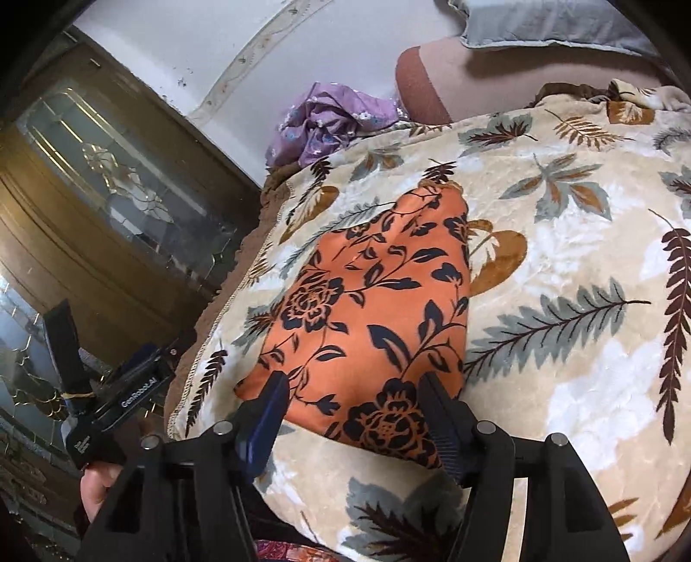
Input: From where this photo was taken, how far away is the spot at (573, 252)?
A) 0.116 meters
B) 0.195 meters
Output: B
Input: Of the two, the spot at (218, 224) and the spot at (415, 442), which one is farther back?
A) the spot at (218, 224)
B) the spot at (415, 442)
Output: A
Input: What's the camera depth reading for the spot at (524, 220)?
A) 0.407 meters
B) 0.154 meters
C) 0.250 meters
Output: C
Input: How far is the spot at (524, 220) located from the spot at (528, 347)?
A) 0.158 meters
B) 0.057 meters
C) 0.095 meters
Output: A
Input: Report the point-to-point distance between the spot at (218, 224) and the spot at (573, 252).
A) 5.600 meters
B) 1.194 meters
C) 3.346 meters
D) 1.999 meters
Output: B
